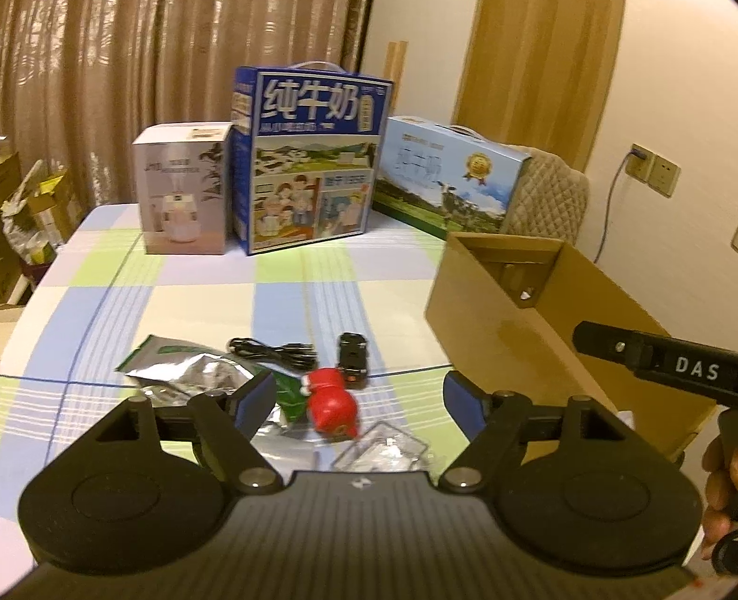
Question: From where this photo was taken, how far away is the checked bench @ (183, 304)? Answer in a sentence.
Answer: The depth of the checked bench @ (183, 304) is 15.8 inches.

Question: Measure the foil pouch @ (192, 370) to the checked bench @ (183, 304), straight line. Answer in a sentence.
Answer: The straight-line distance between the foil pouch @ (192, 370) and the checked bench @ (183, 304) is 5.8 inches.

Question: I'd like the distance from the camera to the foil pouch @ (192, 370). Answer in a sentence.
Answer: The foil pouch @ (192, 370) appears at a camera distance of 11.3 inches.

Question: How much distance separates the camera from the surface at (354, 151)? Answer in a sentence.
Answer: The surface at (354, 151) appears at a camera distance of 19.9 inches.

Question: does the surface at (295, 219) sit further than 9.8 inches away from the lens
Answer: Yes

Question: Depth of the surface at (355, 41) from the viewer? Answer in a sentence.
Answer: In camera coordinates, the surface at (355, 41) has a depth of 44.2 inches.

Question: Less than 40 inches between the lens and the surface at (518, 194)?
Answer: Yes

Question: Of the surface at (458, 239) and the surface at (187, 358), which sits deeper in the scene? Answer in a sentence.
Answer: Between the surface at (458, 239) and the surface at (187, 358), the greater distance from the camera belongs to the surface at (458, 239).

